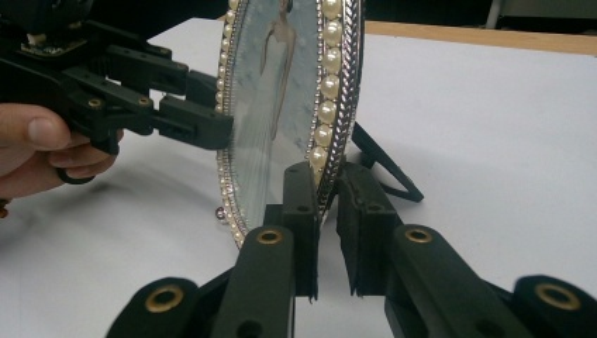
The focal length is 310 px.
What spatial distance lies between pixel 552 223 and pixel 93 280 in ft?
0.945

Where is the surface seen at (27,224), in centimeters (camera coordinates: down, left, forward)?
(4.4, 21.0, 23.6)

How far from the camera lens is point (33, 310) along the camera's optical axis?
0.604 feet

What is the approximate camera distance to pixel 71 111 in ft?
0.510

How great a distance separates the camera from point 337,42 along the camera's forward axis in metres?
0.091

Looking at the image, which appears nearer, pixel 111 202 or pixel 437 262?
pixel 437 262

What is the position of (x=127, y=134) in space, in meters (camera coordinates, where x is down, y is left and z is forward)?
(-0.035, 0.172, 0.308)

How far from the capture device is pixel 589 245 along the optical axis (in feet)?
0.567

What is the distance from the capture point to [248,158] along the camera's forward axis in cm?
17.8

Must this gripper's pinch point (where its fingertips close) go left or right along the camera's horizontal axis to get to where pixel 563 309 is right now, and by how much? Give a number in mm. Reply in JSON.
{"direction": "right", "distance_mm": 35}

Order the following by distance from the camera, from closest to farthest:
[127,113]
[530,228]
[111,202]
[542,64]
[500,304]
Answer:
[500,304]
[127,113]
[530,228]
[111,202]
[542,64]

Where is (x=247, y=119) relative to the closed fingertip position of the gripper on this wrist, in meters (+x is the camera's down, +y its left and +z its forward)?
(-0.035, 0.038, 0.064)

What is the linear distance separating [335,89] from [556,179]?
0.670 ft

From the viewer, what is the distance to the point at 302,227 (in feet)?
0.245

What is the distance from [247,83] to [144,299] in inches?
5.48

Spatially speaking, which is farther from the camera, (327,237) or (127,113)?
(327,237)

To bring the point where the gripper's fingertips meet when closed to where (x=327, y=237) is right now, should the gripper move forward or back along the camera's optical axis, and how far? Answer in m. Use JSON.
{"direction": "forward", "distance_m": 0.084}

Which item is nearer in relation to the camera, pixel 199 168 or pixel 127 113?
pixel 127 113

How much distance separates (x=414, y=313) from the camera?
66 mm

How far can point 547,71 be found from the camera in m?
0.301

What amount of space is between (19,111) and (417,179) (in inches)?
9.43

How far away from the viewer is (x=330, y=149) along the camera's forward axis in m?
0.096

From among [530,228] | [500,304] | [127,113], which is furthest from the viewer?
[530,228]

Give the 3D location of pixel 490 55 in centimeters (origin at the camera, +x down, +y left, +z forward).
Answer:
(-12.5, -21.2, 33.5)

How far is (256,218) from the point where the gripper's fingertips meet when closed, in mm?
71

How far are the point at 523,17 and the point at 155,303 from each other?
1899 millimetres

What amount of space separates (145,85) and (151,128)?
2.02 inches
